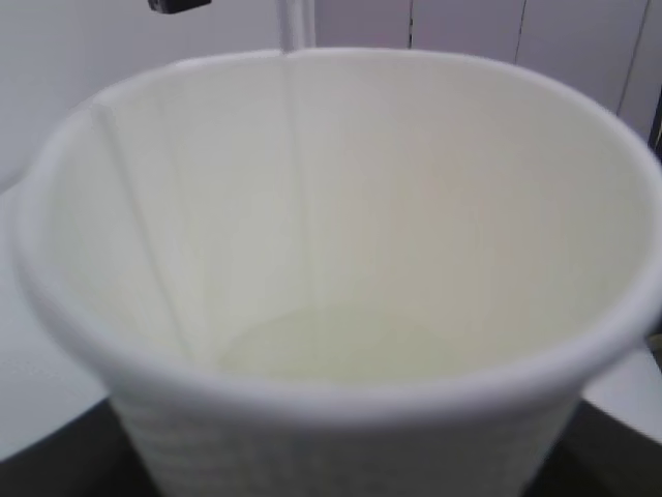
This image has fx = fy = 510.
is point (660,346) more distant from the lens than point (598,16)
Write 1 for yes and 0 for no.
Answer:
0
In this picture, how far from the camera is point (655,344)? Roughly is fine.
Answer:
34 cm
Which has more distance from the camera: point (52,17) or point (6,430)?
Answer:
point (52,17)
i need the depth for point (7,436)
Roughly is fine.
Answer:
29 cm
